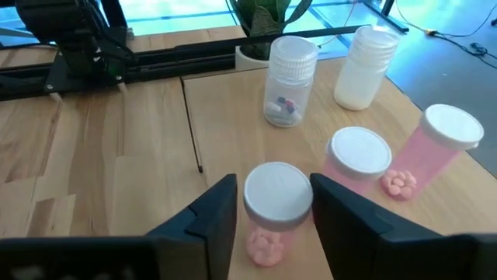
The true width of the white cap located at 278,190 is 0.025 m.
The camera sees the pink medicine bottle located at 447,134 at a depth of 0.118 m.
